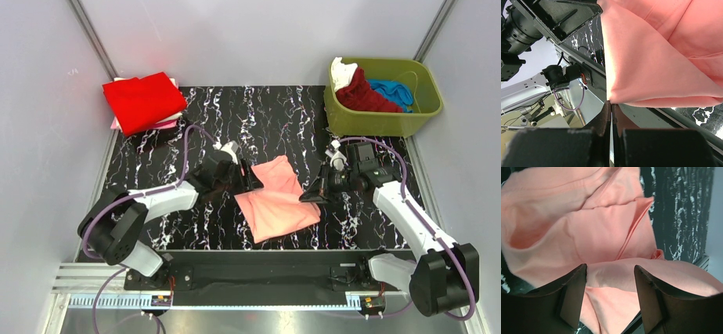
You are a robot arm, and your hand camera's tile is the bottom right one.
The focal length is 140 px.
how far away is the salmon-pink t-shirt at 605,229 from the camera in this shot
A) 204 mm
B) 328 mm
A)
Distance of pixel 563,280 relative to pixel 586,185?
A) 92 mm
B) 135 mm
C) 62 mm
D) 198 mm
B)
Compare pixel 552,319 with pixel 527,247: which one is closer to the camera?
A) pixel 527,247
B) pixel 552,319
B)
From where this photo was taken, how far away is pixel 563,280?
A) 430 mm
B) 98 mm
C) 206 mm
B)
Do you think pixel 555,177 or pixel 552,324 is closer to the camera?
A) pixel 555,177
B) pixel 552,324
B)
distance pixel 552,319 and the salmon-pink t-shirt at 605,229
A) 261 mm
B) 154 mm
C) 91 mm
B)
From this vantage point, how far off is pixel 616,261?
A) 340 mm
B) 192 mm
B)
What is the true 3D distance from pixel 552,324 to pixel 555,177?
A) 71 mm
B) 153 mm
C) 33 mm
B)
